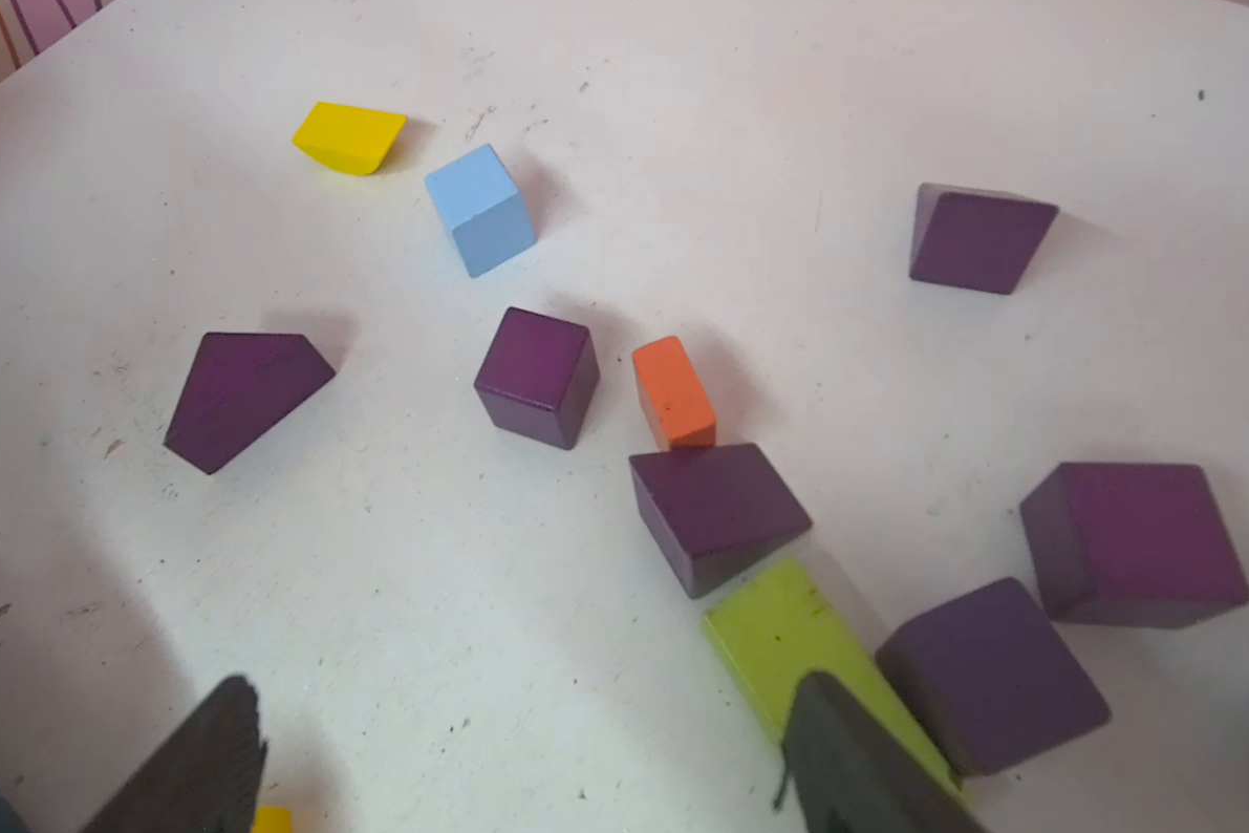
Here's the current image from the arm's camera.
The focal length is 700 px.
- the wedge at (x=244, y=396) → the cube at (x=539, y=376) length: 0.11 m
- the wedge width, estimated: 0.04 m
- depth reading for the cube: 0.22 m
